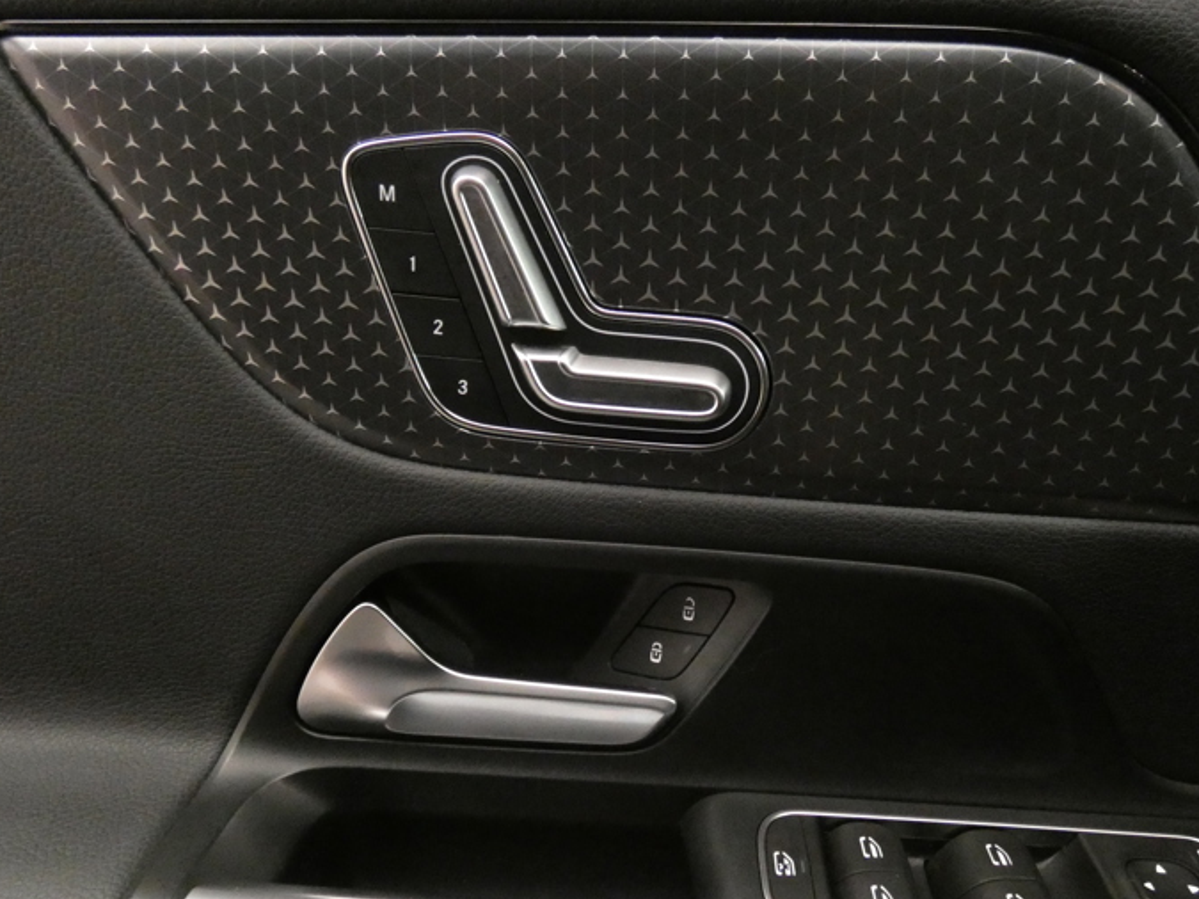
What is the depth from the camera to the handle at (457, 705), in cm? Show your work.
Edge pixels: (302, 681), (675, 700)
Physical span parallel to the image plane ≈ 11.9 cm
Apparent span = √((675 - 302)² + (700 - 681)²) = 373 px
Focal length ≈ 820 px
Distance = focal length × physical span / apparent span = 820 × 11.9 / 373 = 26.2 cm
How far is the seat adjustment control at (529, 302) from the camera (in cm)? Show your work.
Edge pixels: (349, 154), (722, 446)
Physical span parallel to the image plane ≈ 13.4 cm
Apparent span = √((722 - 349)² + (446 - 154)²) = 474 px
Distance = focal length × physical span / apparent span = 820 × 13.4 / 474 = 23.2 cm
